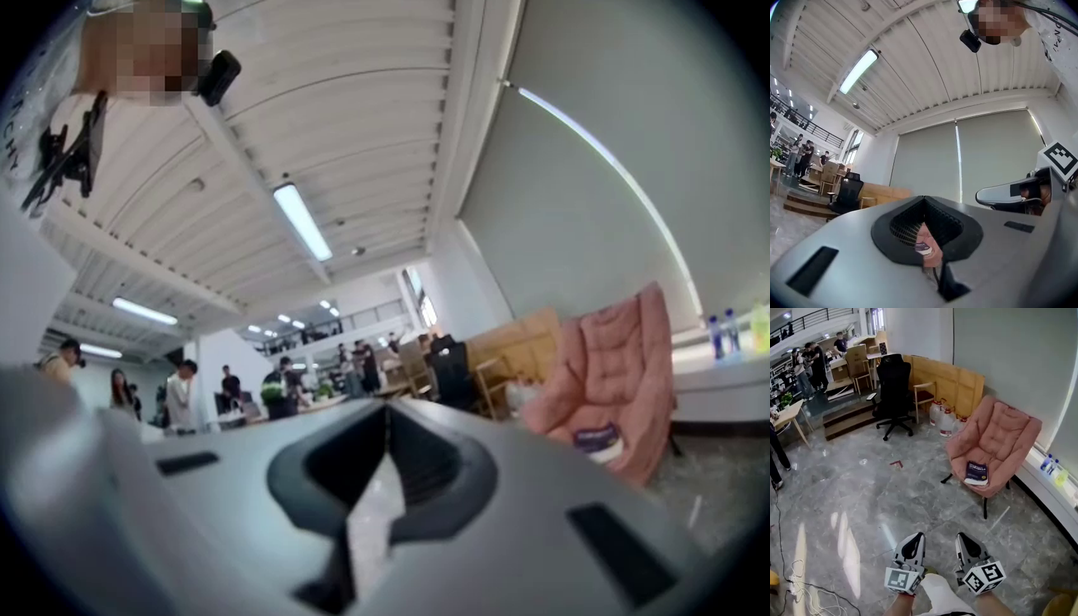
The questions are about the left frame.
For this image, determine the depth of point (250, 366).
It's roughly 433 centimeters from the lens.
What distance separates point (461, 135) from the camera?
It's 135 centimeters away.
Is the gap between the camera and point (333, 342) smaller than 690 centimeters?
yes
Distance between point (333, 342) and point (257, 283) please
I get 186 centimeters.
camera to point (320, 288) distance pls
That's 326 centimeters.
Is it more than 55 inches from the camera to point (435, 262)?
yes
